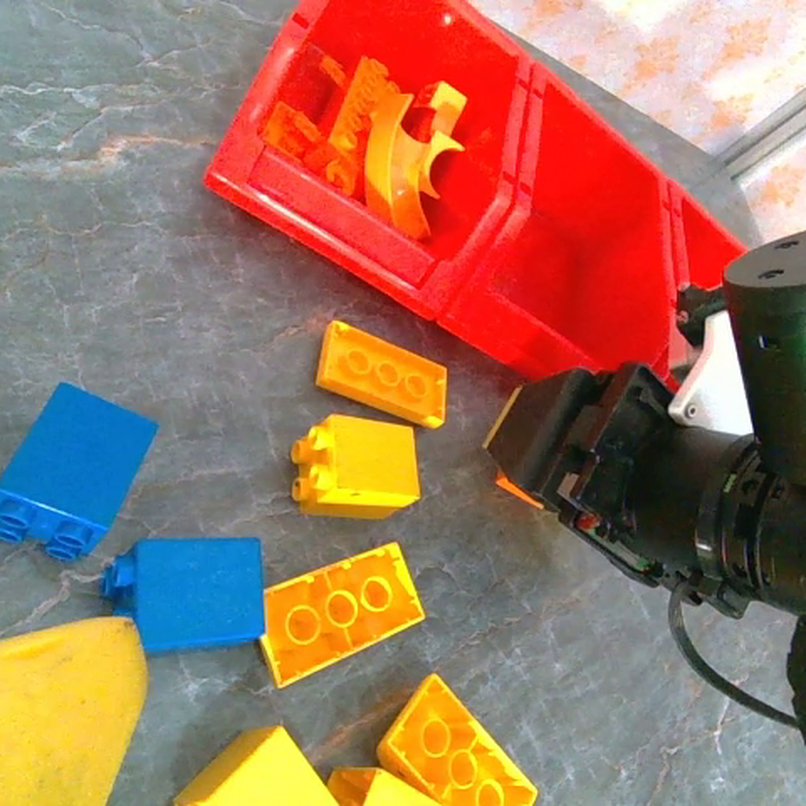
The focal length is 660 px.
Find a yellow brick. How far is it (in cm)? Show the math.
Location: (358, 465)
Edges: (296, 466), (417, 466)
Apparent size = 417 - 296 = 121 px
Actual size: about 4.9 cm
Depth = focal length * actual size / apparent size = 660 * 4.9 / 121 = 26.7 cm
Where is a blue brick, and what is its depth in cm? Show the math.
Location: (185, 591)
Edges: (103, 595), (262, 595)
Apparent size = 262 - 103 = 159 px
Actual size: about 5.0 cm
Depth = focal length * actual size / apparent size = 660 * 5.0 / 159 = 20.8 cm
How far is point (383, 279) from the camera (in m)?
0.306
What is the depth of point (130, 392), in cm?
24.6
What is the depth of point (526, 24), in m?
0.600
